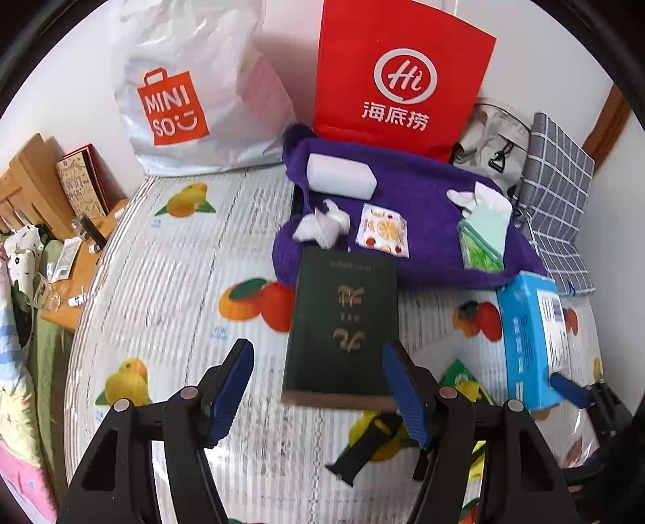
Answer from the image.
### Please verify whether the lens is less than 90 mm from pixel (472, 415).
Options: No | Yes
Yes

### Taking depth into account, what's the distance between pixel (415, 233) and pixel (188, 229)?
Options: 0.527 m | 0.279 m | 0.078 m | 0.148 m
0.279 m

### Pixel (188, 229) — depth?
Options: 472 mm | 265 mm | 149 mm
265 mm

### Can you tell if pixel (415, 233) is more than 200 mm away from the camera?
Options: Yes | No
Yes

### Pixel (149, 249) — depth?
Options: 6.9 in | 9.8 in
9.8 in

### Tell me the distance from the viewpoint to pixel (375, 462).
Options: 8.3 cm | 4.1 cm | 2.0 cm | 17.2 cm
17.2 cm

